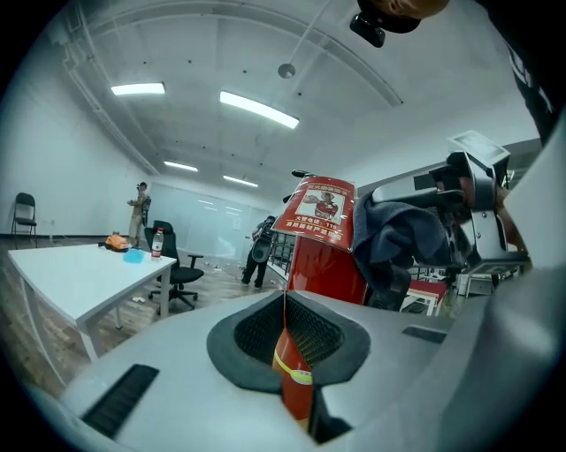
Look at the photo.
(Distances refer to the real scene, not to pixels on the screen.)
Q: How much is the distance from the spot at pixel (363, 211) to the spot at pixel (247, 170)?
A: Just about 5.54 metres.
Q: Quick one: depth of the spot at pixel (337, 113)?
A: 2.10 metres or so.
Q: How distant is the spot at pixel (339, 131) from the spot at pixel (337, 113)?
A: My estimate is 0.52 metres.
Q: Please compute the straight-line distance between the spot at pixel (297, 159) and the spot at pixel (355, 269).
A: I'd say 4.41 metres.
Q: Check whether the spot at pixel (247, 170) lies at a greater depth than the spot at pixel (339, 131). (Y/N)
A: Y
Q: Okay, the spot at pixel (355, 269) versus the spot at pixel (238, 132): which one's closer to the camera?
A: I'd say the spot at pixel (355, 269).
